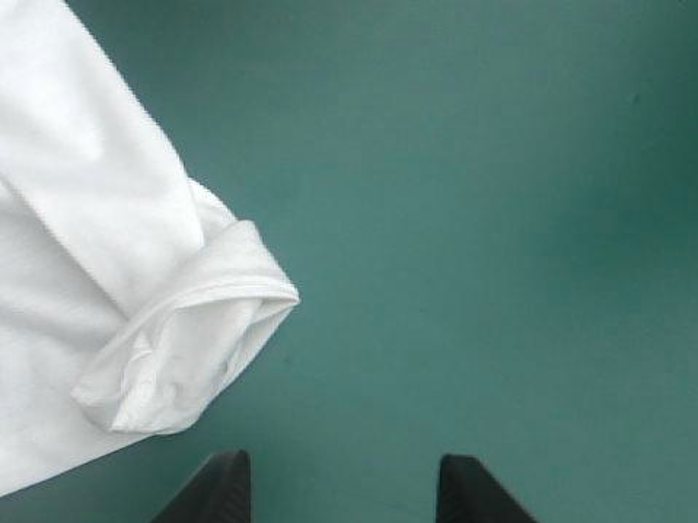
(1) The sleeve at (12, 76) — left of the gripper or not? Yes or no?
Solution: Yes.
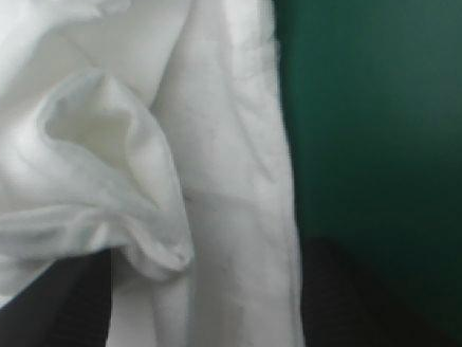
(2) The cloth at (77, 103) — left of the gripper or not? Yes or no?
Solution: Yes.
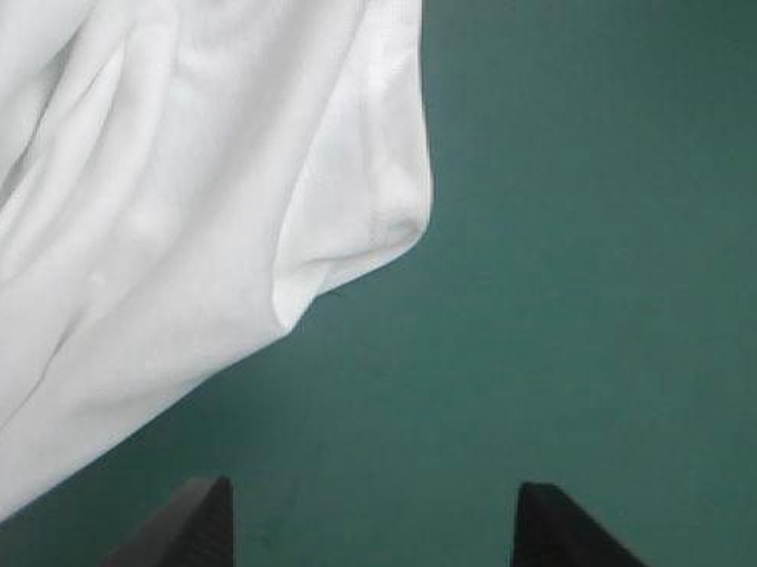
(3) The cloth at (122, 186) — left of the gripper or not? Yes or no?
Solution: Yes.
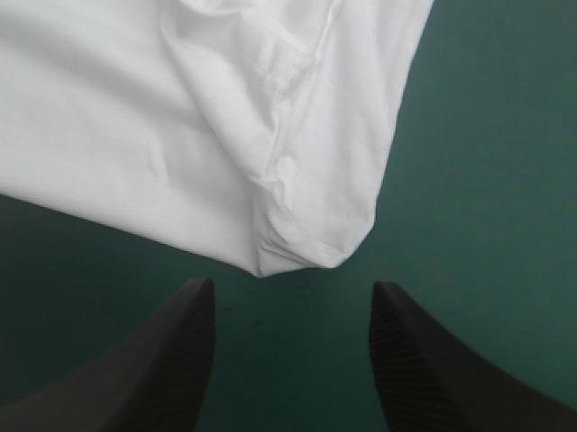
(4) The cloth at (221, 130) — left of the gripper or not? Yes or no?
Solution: Yes.
